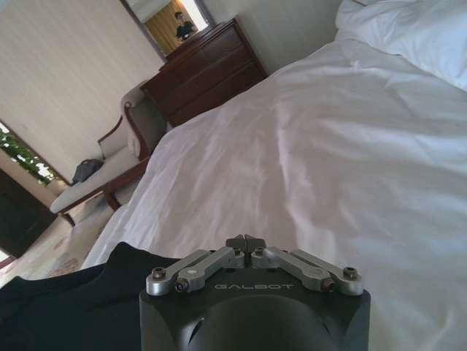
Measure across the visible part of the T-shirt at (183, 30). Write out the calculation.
True size ~ 19.4 cm
Opposite edges: (179, 37), (190, 22)
Apparent size = sqrt((190 - 179)**2 + (37 - 22)**2) = 19 px
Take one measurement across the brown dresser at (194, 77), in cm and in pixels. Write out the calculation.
True size ~ 111.2 cm
Opposite edges: (154, 101), (249, 45)
Apparent size = sqrt((249 - 154)**2 + (101 - 45)**2) = 110 px
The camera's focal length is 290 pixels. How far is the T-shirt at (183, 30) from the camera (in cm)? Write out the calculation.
Depth = focal length * true size / apparent size = 290 * 19.4 / 19 = 296.1 cm
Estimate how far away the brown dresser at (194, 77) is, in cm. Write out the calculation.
Depth = focal length * true size / apparent size = 290 * 111.2 / 110 = 293.2 cm
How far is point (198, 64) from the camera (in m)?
2.746
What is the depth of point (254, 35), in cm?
300.6
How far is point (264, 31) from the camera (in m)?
2.981
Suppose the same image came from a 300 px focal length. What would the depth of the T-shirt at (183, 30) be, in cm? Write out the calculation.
Depth = focal length * true size / apparent size = 300 * 19.4 / 19 = 306.3 cm
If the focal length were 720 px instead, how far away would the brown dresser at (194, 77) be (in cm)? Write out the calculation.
Depth = focal length * true size / apparent size = 720 * 111.2 / 110 = 727.9 cm
